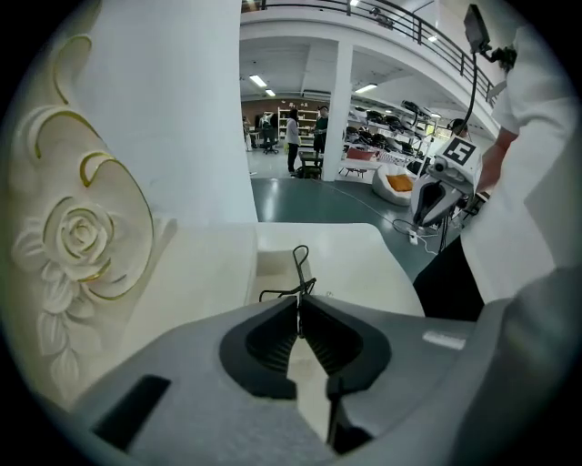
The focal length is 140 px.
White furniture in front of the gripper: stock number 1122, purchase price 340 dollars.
[request] At what distance from the camera does the surface at (360, 192) appear, in cm? Answer in JSON.
[reply] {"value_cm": 230}
[request] the spot at (272, 266) further than 10 cm from cam
Answer in JSON.
[reply] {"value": true}
[request] Judging from the image, how far is the surface at (401, 176) from the spot at (272, 266), in cm? Answer in JSON.
[reply] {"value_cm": 296}
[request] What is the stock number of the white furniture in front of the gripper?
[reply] Its stock number is 1122.
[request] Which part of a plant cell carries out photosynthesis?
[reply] The chloroplast
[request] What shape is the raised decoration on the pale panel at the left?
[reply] It is shaped like a rose with leaves and curling scrolls.
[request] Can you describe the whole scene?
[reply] A gripper points at a white piece of furniture with a dark, thin object on it, beside a pale panel with raised decoration. Someone in a white top is at the right next to a device with a black and white marker. Behind them is a large indoor space with a green floor, shelves, people and a curved upper balcony with a railing.
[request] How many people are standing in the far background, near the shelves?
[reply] Two people are standing there.
